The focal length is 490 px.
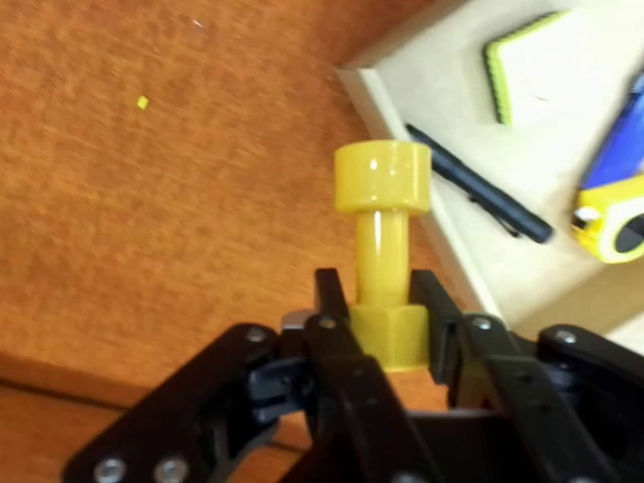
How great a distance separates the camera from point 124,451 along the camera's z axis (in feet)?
0.27

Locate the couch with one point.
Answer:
(81, 221)

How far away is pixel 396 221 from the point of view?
5.81 inches

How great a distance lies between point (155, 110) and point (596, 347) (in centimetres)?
25.2

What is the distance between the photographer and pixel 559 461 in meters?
0.08

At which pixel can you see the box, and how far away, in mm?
[539, 162], 333 mm

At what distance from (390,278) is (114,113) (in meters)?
0.21

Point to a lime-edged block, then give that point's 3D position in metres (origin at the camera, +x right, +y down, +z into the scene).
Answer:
(532, 73), at (0.120, -0.096, 0.291)

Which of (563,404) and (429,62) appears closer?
(563,404)

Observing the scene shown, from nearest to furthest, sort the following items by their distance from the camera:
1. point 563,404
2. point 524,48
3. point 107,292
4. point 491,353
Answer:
point 563,404 → point 491,353 → point 524,48 → point 107,292

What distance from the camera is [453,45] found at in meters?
0.29

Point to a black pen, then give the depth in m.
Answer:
(481, 187), 0.316 m

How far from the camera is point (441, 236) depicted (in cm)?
28.9

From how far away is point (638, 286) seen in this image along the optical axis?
1.122 feet

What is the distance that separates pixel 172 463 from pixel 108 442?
12mm

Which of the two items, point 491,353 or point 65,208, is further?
point 65,208

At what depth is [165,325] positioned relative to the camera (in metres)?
0.34

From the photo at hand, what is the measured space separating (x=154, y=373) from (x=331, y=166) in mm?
196

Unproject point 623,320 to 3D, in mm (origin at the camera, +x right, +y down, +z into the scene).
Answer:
(191, 51, 327)

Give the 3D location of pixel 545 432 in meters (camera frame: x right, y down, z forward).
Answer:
(0.037, 0.032, 0.084)

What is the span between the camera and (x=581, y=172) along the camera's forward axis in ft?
1.12
